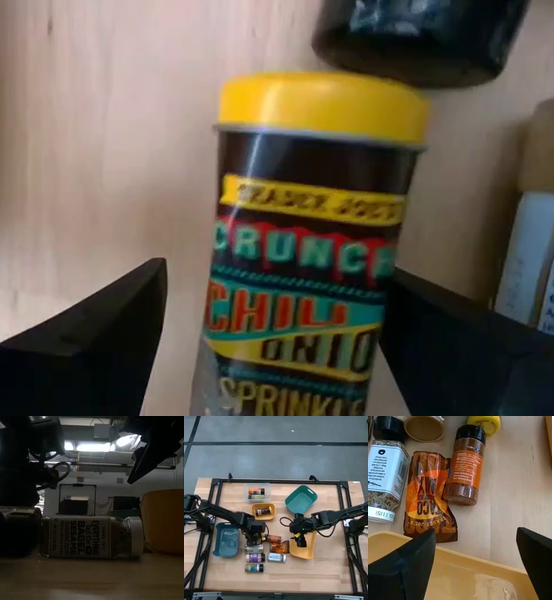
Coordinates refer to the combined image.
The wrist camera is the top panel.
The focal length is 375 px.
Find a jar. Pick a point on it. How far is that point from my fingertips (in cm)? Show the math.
Where the fingertips would meet: at (257, 277), depth ≈ 11.0 cm
Jar: at (277, 335), depth ≈ 7.7 cm
Ahead = object depth − fingertip depth = 7.7 − 11.0 = -3.3 cm
Right of the fingertips ≈ 0.1 cm
Down from the fingertips ≈ 0.6 cm
Total distance = √(ahead² + right² + down²) = √((-3.3)² + 0.1² + 0.6²) = 3.4 cm
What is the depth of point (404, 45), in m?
0.081
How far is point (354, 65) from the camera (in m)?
0.102
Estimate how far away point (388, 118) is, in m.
0.073
